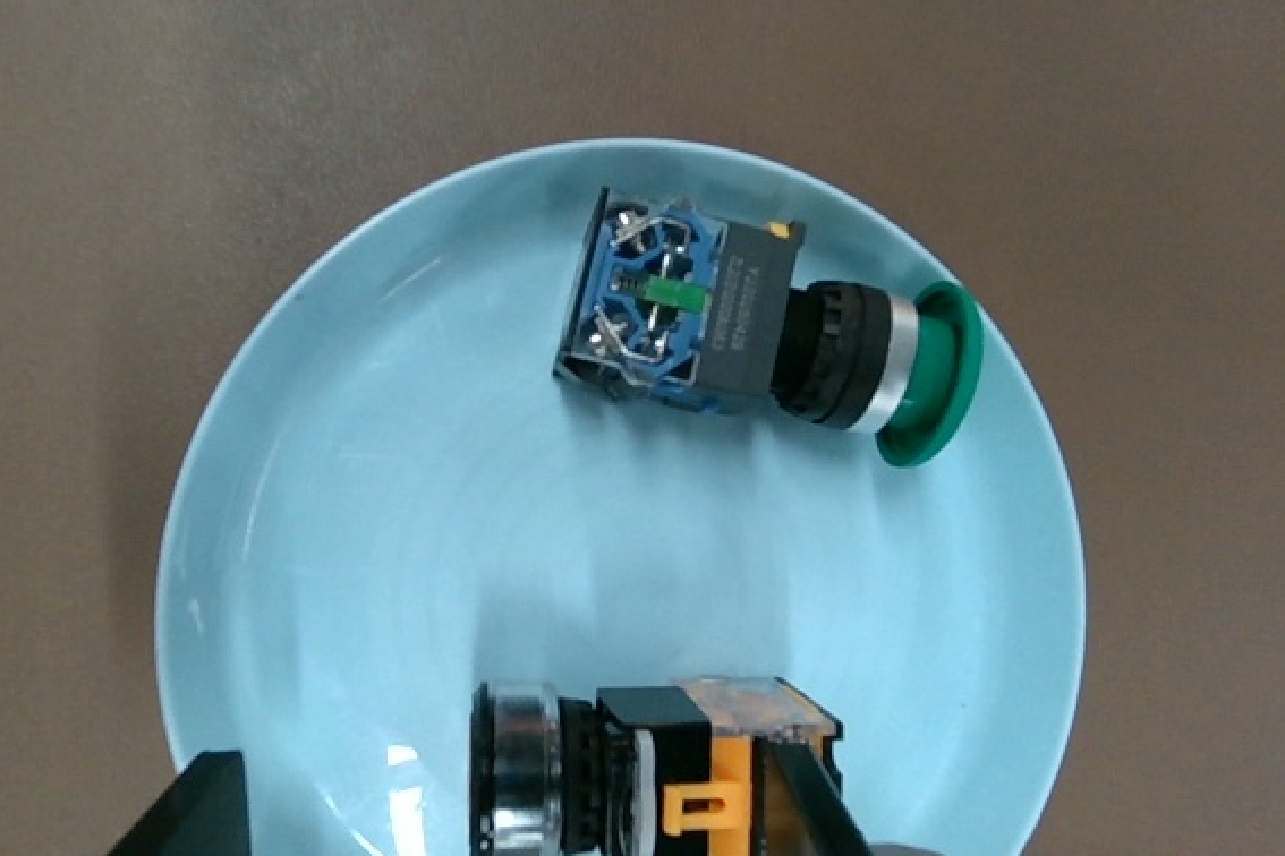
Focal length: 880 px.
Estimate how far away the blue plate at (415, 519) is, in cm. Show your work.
Actual span ≈ 18.3 cm
Opposite edges: (162, 553), (1079, 553)
Apparent span = 1079 - 162 = 917 px
Distance = focal length × actual span / apparent span = 880 × 18.3 / 917 = 17.6 cm
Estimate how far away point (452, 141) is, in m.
0.19
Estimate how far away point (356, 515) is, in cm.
17.9
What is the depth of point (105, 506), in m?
0.17
